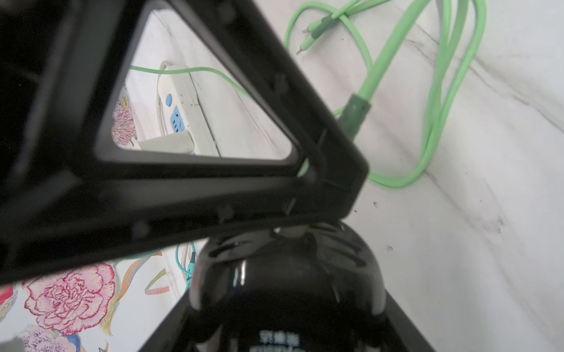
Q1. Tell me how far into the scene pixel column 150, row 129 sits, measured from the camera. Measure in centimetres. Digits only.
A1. 50.3

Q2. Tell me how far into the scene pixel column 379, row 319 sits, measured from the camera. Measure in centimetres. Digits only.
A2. 7.8

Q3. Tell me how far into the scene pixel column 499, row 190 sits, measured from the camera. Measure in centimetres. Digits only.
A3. 13.8

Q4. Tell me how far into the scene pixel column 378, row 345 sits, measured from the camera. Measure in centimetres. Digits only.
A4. 7.8

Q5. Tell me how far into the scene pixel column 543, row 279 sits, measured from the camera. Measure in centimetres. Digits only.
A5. 13.5

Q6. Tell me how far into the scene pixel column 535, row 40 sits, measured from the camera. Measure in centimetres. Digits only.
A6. 11.4

